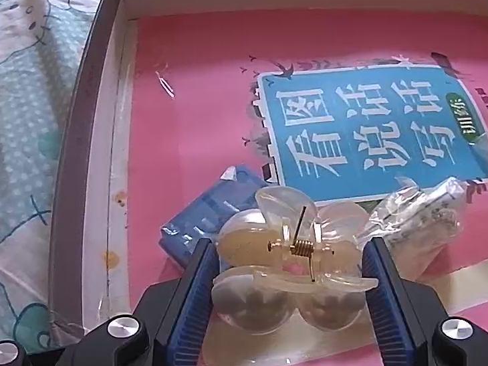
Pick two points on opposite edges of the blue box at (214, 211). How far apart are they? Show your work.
Actual span: about 4.4 cm
Edge pixels: (166, 253), (257, 175)
Apparent span = sqrt((257 - 166)^2 + (253 - 175)^2) = 120 px
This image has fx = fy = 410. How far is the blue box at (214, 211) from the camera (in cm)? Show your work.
Depth = focal length * actual span / apparent span = 410 * 4.4 / 120 = 15.0 cm
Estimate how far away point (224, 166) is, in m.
0.183
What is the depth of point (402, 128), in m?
0.206
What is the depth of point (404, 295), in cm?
9.0
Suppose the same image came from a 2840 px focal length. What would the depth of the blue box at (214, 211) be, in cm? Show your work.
Depth = focal length * actual span / apparent span = 2840 * 4.4 / 120 = 104.1 cm
